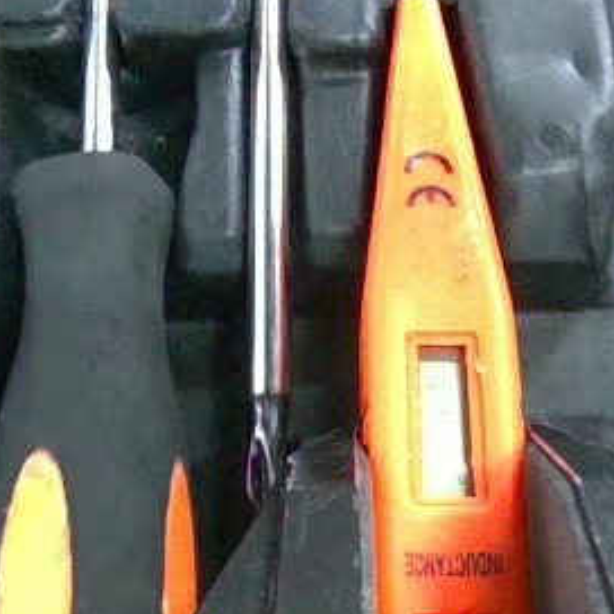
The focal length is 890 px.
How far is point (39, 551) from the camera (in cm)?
8.9
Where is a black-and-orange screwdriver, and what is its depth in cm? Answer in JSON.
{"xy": [77, 590], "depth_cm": 8.8}
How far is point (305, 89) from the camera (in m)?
0.11
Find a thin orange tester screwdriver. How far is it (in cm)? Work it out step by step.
Location: (439, 317)
Endpoints: (362, 446), (527, 439)
Size in the image = sqrt((527 - 362)^2 + (446 - 439)^2) = 165 px
Real size: about 1.6 cm
Depth = focal length * real size / size in the image = 890 * 1.6 / 165 = 8.6 cm
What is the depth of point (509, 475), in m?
0.09
